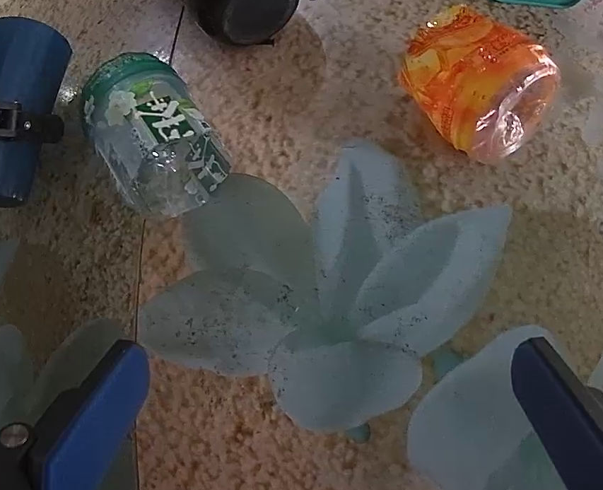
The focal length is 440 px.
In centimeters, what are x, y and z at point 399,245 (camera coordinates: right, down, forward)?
(4.9, 0.0, 21.4)

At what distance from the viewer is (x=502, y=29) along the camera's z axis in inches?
6.48

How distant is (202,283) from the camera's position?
0.23m

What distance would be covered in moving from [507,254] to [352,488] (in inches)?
5.51

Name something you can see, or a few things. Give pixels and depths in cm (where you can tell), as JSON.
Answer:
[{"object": "green-labelled clear bottle", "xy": [160, 132]}, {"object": "orange plastic jar", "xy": [478, 84], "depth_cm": 16.1}]

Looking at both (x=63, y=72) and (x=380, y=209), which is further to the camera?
(x=63, y=72)

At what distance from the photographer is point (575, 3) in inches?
8.52

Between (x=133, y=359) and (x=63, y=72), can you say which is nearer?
(x=133, y=359)

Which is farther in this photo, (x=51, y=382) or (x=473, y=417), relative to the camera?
(x=51, y=382)

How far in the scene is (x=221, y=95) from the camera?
26.1 cm

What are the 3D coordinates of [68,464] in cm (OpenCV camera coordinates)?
(-4.8, 4.5, 7.2)

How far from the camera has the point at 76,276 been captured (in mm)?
252

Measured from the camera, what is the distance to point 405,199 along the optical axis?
0.719ft

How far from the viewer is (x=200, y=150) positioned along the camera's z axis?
20.6cm

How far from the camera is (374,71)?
0.794 feet

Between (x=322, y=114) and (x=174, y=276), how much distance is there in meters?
0.12

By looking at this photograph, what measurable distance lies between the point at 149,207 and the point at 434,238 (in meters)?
0.15

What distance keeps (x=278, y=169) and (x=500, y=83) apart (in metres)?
0.13
